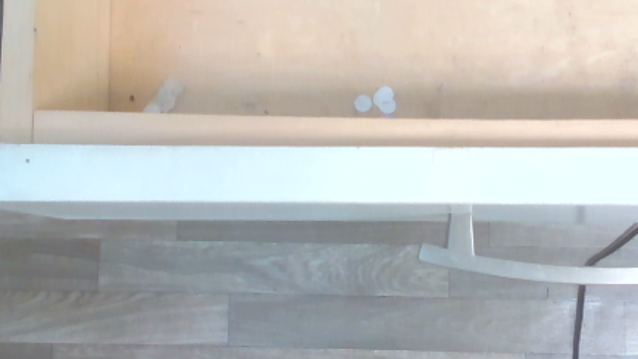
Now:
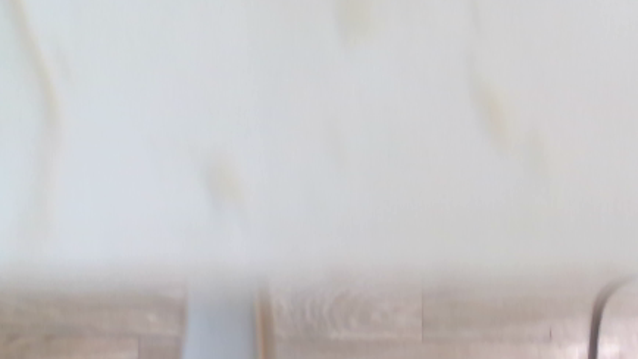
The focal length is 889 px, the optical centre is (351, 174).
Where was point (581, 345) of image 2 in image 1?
[571, 301]
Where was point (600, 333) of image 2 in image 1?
[586, 293]
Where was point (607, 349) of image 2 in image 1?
[591, 304]
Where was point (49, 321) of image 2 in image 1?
[159, 281]
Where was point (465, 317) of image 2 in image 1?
[481, 279]
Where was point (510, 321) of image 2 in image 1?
[517, 283]
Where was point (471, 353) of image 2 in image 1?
[486, 307]
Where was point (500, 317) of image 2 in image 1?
[509, 279]
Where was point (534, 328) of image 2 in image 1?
[535, 288]
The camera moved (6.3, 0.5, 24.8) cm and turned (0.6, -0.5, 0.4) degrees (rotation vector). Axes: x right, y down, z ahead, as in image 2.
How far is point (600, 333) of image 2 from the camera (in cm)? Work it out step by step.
Match in image 1: (586, 293)
Lens distortion: small
Corrected for the turn = (586, 293) rotated by (-0.6, 0.5, -0.4) degrees = (596, 301)
Shift in y = 301 − 333 = -32 px
Pixels from centre = 301 − 174 = 127 px
Depth = (focal length × move down − pixels from centre × move ahead) / shift = (889 × 0.5 − 127 × 24.8) / (-32) = (444.5 − 3149.6) / (-32) = -2705.1 / (-32) = 84.5 cm
